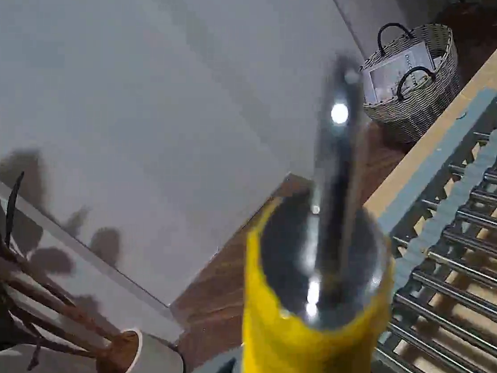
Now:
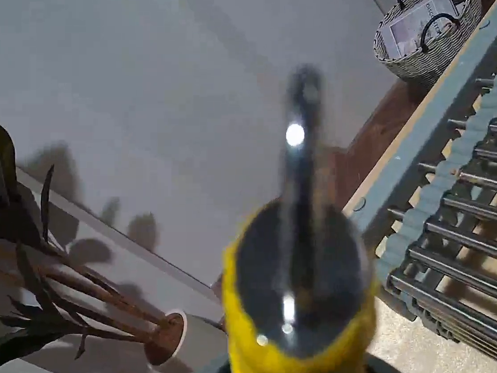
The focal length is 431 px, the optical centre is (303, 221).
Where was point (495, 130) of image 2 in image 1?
[462, 216]
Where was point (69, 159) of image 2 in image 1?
[40, 167]
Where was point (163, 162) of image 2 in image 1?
[135, 178]
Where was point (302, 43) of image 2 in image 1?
[284, 77]
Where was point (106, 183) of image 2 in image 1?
[75, 193]
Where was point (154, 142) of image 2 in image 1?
[127, 157]
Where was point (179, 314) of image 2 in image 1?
[134, 332]
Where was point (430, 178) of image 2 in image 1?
[402, 251]
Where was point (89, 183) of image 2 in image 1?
[57, 193]
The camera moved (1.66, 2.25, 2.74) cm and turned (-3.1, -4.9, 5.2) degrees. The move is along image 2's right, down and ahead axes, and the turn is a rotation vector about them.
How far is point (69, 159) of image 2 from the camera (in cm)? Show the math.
Match in image 1: (40, 167)
Lens distortion: too large to triangulate
Estimated depth ≈ 140.2 cm
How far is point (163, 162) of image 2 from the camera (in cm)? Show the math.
Match in image 1: (135, 178)
Lens distortion: small
With the camera's turn undone = (135, 178) rotated by (3.1, 4.9, -5.2) degrees = (171, 169)
Parallax in x = 171 − 163 = 8 px, too small to triangulate
Estimated depth ≈ 157.7 cm
